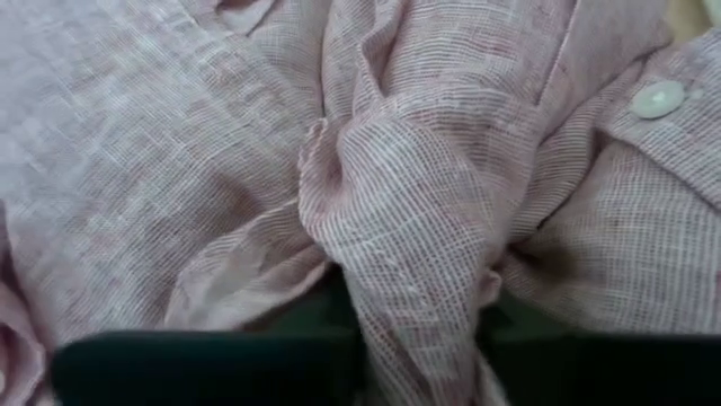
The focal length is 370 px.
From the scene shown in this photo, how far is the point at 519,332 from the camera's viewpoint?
57mm

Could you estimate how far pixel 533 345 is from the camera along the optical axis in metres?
0.05

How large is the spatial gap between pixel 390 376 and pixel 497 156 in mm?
54

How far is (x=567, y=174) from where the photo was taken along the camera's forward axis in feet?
0.35

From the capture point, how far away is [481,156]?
0.09 meters

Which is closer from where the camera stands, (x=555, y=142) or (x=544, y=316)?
(x=544, y=316)

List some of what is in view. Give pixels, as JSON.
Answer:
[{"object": "pale button", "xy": [656, 99]}]

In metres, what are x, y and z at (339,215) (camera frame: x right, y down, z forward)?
(-0.004, 0.002, 0.074)

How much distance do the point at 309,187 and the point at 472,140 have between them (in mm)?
38

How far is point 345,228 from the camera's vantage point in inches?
2.82

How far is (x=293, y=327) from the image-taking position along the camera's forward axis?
0.192ft

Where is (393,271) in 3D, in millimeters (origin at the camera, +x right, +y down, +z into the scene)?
(6, 12, 67)

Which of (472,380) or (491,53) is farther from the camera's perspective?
(491,53)

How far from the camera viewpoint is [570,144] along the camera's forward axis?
0.10 m

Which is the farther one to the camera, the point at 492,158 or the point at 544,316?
the point at 492,158

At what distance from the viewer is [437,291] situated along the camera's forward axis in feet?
0.22
